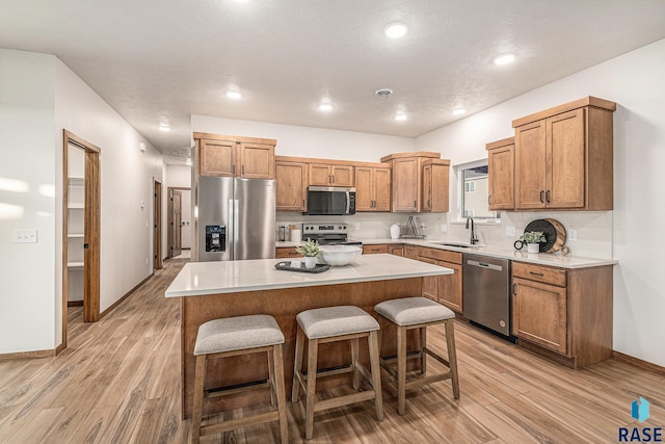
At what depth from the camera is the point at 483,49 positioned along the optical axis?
2695 mm

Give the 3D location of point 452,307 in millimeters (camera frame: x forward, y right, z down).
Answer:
(3984, 1530, 1086)

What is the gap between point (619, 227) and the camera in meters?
2.85

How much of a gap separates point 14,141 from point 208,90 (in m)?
1.80

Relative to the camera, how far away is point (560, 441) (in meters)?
1.80

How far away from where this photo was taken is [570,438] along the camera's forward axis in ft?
5.99

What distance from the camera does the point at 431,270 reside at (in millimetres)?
2234

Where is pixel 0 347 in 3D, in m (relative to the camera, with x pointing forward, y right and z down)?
(2.74, -2.91, 1.10)

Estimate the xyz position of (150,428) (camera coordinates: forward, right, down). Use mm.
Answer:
(1898, -1108, 1256)

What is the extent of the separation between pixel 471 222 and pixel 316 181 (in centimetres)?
231

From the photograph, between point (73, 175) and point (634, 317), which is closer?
point (634, 317)

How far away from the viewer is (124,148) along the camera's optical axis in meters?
4.74

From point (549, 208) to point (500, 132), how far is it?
139cm

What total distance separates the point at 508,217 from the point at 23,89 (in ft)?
17.0

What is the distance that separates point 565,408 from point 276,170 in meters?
3.99

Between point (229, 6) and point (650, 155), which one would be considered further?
point (650, 155)

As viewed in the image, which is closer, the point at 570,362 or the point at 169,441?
the point at 169,441

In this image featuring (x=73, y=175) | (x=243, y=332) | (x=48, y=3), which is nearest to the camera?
(x=243, y=332)

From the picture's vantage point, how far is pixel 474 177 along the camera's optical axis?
467cm

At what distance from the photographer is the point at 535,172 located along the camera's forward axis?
3189mm

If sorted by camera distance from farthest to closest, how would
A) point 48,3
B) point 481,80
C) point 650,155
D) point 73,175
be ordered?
point 73,175, point 481,80, point 650,155, point 48,3

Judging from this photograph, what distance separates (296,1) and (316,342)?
221 cm

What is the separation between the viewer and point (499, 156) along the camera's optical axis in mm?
3676
